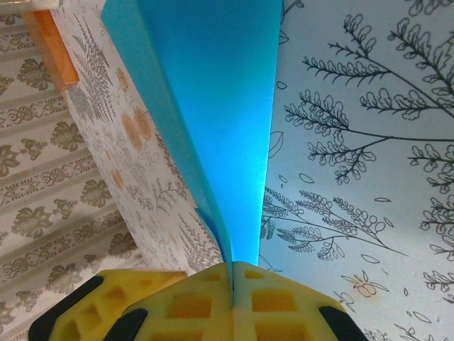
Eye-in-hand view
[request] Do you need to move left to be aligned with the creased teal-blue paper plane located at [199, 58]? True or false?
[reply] True
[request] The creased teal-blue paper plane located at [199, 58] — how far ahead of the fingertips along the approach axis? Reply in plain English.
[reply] 27 mm or so.
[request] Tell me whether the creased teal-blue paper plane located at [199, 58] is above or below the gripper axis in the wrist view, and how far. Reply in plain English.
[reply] I'd say 67 mm up.
